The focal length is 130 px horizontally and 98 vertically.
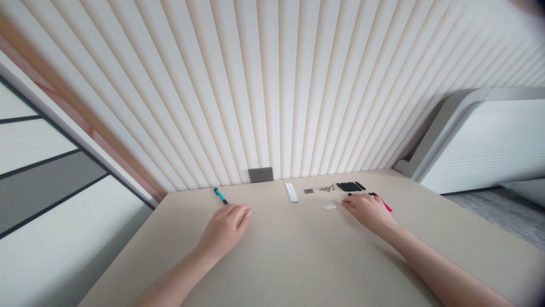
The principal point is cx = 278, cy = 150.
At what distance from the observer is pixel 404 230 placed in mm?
282

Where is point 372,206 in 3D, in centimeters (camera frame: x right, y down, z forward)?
(22.9, 18.1, 33.0)

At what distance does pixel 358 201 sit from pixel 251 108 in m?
0.900

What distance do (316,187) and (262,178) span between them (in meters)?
0.208

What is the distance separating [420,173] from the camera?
21.01 inches

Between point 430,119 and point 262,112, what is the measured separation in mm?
833

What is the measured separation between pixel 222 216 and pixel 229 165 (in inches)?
8.65

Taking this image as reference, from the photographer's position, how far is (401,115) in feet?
1.458

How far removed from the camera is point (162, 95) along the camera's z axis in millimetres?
305

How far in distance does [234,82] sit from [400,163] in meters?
1.046

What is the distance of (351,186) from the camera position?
0.499 m

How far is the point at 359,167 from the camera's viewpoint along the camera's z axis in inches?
23.17

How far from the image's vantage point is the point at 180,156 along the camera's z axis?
42.5 cm

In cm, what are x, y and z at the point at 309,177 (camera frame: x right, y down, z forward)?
(12.5, 14.6, 55.4)

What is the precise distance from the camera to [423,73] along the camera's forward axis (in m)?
0.357

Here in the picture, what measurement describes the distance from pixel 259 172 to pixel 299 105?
26.58 inches

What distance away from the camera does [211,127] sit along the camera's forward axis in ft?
1.206

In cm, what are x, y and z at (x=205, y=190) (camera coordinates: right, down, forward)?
(-27.4, 19.2, 49.7)
